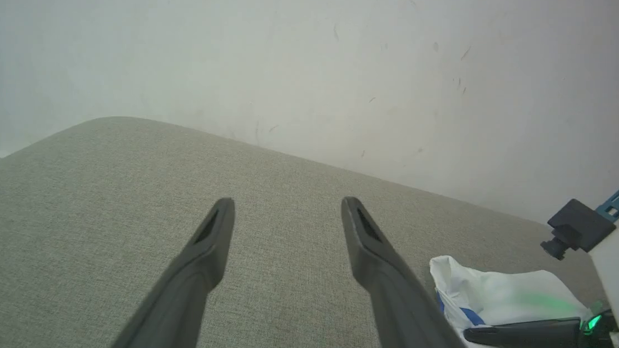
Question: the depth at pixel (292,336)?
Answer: 0.221 m.

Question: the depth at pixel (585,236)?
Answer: 0.197 m.

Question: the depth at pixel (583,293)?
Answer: 0.376 m.

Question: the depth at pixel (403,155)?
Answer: 0.686 m.

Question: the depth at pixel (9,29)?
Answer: 0.608 m.

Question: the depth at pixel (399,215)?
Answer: 0.416 m.

